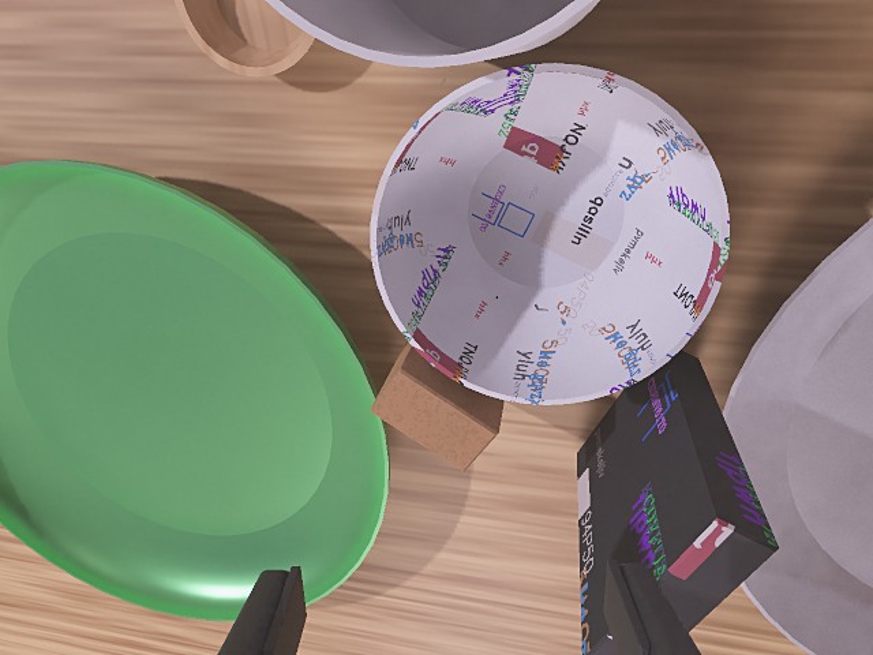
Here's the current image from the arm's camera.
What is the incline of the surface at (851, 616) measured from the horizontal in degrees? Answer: 33°
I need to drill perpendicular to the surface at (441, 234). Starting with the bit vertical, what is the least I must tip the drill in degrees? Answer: 50°
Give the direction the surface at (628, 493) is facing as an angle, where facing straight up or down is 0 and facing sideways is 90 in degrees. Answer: 90°
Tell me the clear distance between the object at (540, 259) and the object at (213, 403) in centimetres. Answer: 3cm
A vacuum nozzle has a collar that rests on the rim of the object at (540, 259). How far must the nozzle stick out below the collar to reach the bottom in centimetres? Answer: 4cm
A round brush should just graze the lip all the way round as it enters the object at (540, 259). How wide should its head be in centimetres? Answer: 9cm
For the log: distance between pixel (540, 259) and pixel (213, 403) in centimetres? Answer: 16cm
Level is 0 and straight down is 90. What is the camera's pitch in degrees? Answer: 62°
